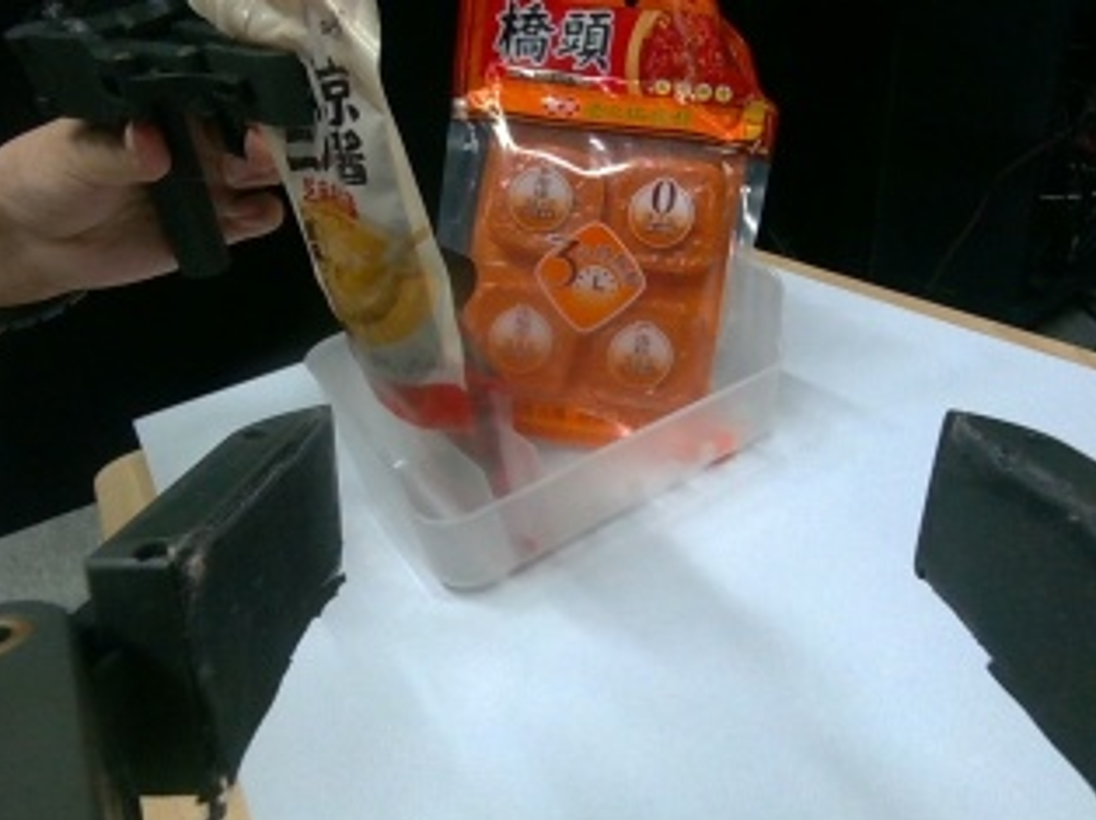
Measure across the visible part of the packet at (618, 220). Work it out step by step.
Actual size ≈ 17.6 cm
Edge pixels: (445, 202), (750, 234)
Size in pixels = √((750 - 445)² + (234 - 202)²) = 307 px
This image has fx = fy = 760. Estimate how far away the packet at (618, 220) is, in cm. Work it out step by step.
Depth = focal length · actual size / size in pixels = 760 · 17.6 / 307 = 43.6 cm
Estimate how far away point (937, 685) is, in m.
0.29
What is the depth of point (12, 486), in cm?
134.3
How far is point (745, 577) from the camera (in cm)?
34.7
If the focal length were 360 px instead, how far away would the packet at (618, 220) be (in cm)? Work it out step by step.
Depth = focal length · actual size / size in pixels = 360 · 17.6 / 307 = 20.6 cm
